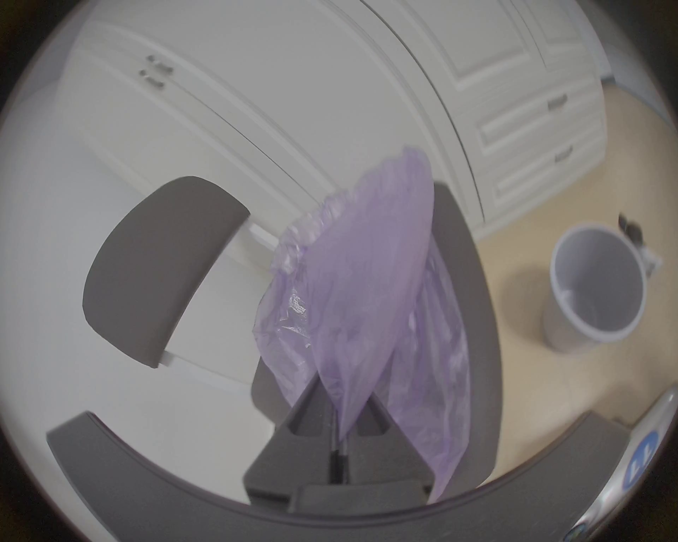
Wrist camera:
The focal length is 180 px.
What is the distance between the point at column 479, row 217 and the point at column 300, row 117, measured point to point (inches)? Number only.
23.6
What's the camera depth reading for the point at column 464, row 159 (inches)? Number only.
14.7
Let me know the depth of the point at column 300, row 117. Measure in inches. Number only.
12.7
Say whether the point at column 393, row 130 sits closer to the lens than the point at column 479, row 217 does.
yes
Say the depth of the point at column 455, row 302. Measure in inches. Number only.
5.4
